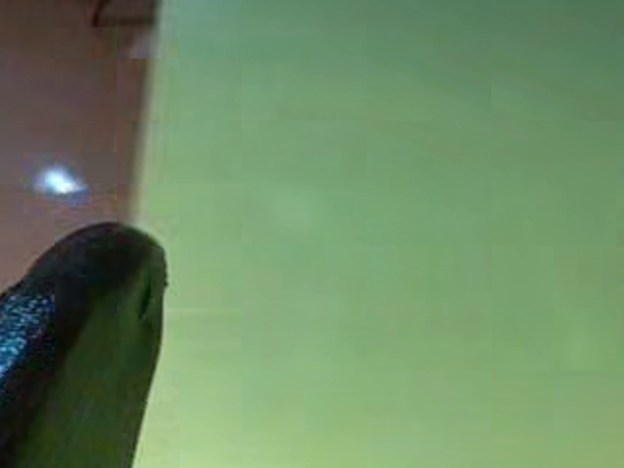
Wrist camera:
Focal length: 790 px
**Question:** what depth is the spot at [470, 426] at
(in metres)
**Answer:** 0.252 m.

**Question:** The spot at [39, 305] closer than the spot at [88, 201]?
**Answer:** Yes.

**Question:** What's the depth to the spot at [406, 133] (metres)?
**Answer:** 0.347 m.

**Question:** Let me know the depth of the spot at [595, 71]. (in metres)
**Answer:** 0.390 m.

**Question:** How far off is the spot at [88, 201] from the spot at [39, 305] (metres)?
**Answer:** 1.013 m.

